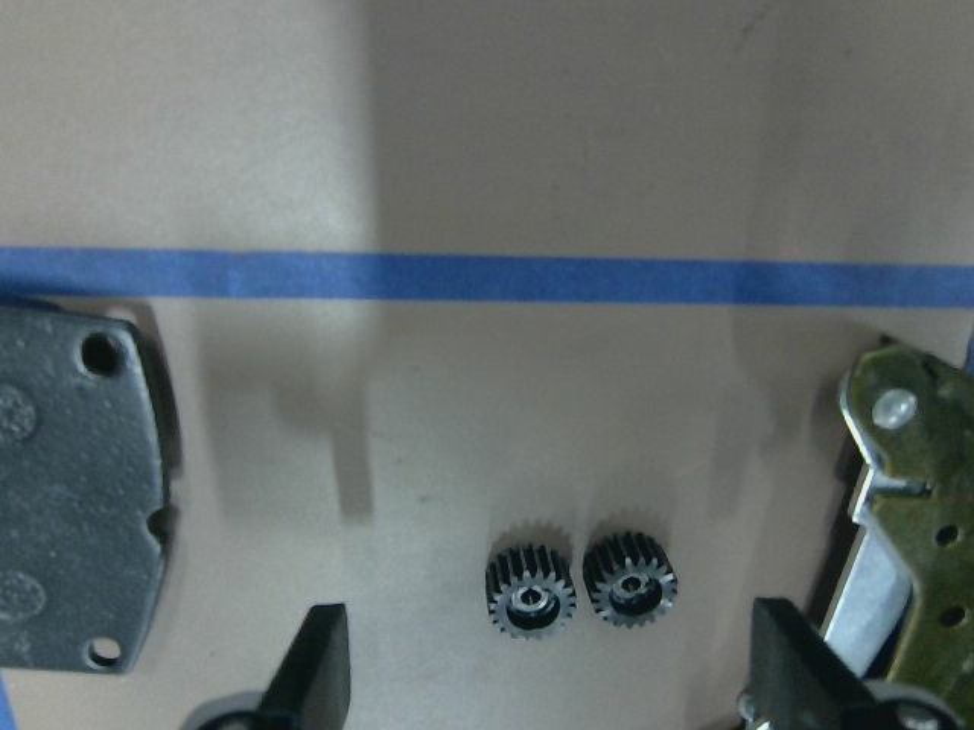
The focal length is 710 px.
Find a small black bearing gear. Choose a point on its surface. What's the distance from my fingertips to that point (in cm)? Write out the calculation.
Where the fingertips would meet: at (545, 620), depth: about 16.0 cm
Small black bearing gear: at (533, 601), depth: about 17.3 cm
Ahead = object depth - fingertip depth = 17.3 - 16.0 = 1.3 cm
Right of the fingertips: about -0.2 cm
Down from the fingertips: about 0.0 cm
Total distance = sqrt(ahead^2 + right^2 + down^2) = sqrt(1.3^2 + (-0.2)^2 + 0.0^2) = 1.3 cm
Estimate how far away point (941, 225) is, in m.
0.152
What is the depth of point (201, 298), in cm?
14.1
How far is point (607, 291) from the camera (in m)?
0.150
